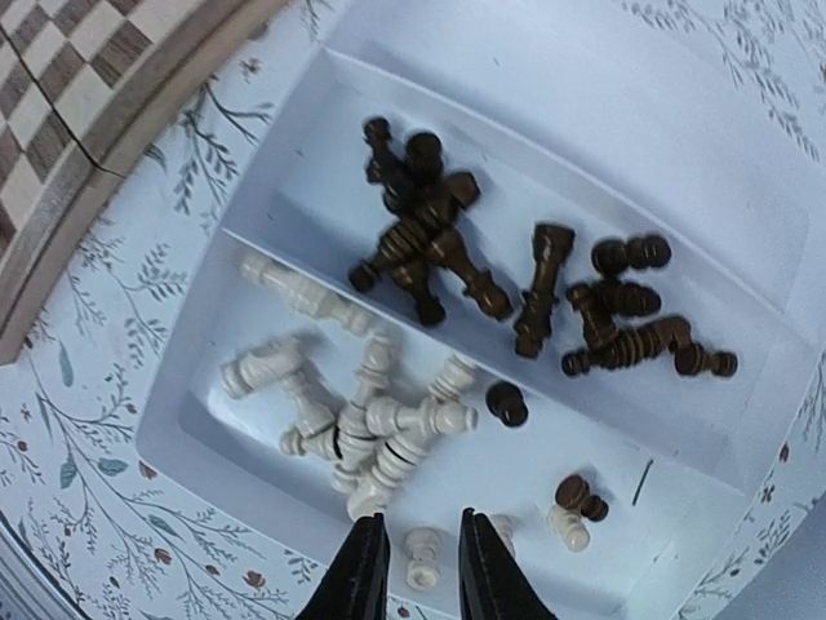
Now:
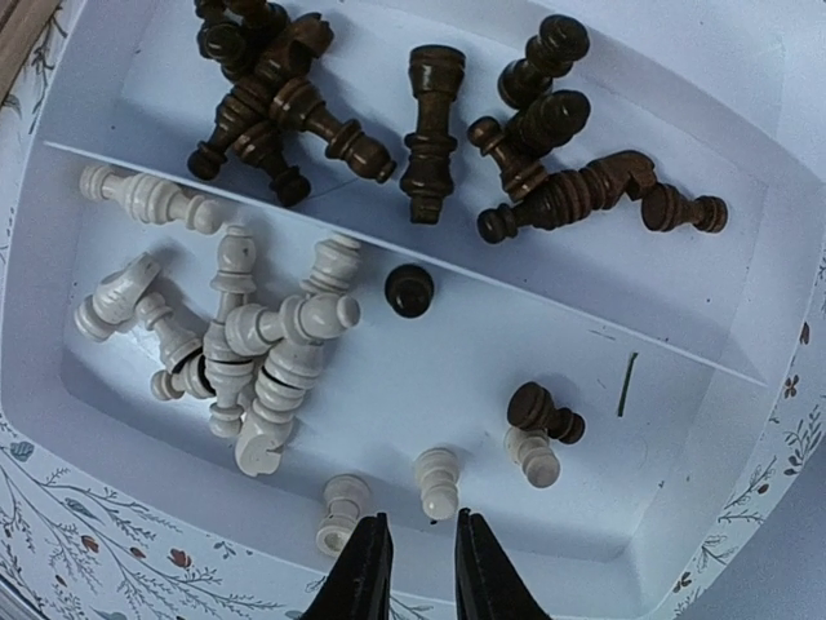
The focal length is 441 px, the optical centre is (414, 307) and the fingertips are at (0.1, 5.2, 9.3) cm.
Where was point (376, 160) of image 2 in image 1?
[499, 305]
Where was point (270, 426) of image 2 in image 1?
[385, 489]
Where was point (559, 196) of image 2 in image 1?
[622, 347]
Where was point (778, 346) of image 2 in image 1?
[758, 465]
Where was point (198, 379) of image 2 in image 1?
[331, 446]
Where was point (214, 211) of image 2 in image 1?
[368, 321]
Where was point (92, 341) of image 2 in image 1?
[227, 396]
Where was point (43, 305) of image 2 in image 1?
[186, 357]
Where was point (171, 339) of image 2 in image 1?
[311, 412]
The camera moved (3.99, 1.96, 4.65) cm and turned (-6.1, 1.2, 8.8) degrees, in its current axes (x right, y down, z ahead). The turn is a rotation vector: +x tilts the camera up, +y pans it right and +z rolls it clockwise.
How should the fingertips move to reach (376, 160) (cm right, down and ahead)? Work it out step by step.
Match in image 1: (499, 305)
Lens distortion: small
Corrected for the turn = (499, 305) rotated by (6.1, -1.2, -8.8) degrees = (485, 246)
Disparity in x = 485 − 376 = 109 px
Pixels from centre = 485 − 414 = 71 px
Depth = (focal length × move right − pixels from centre × move ahead) ÷ disparity = (441 × 3.99 − 71 × 4.65) ÷ 109 = (1759.59 − 330.15) ÷ 109 = 1429.44 ÷ 109 = 13.1 cm
Right of the camera ≈ -1.2 cm
Down from the camera ≈ -4.5 cm
Offset = (right, down, depth) − fingertips = (-1.2, -4.5, 13.1) − (0.1, 5.2, 9.3) = (-1.3, -9.7, 3.8) cm
Would the fingertips close on that exact spot? no
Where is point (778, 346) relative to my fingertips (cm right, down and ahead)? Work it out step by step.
Match in image 1: (758, 465)
Lens distortion: too large to triangulate
Depth ≈ 12.0 cm
Right of the camera ≈ 13.0 cm
Down from the camera ≈ 1.4 cm
Offset = (right, down, depth) − fingertips = (13.0, 1.4, 12.0) − (0.1, 5.2, 9.3) = (12.9, -3.8, 2.7) cm
Would the fingertips close on that exact spot? no
